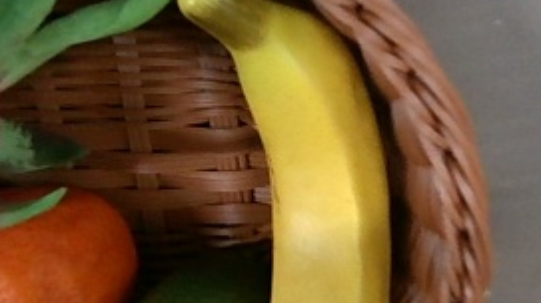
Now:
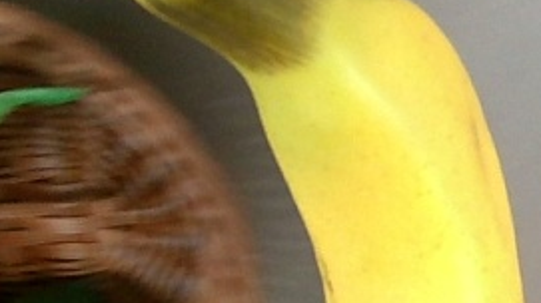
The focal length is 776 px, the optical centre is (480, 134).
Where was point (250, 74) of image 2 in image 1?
moved
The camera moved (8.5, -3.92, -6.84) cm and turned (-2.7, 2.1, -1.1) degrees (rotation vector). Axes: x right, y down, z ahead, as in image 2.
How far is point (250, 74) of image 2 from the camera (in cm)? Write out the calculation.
Match in image 1: it moved, so can't triangulate
Depth by eye: about 13.0 cm
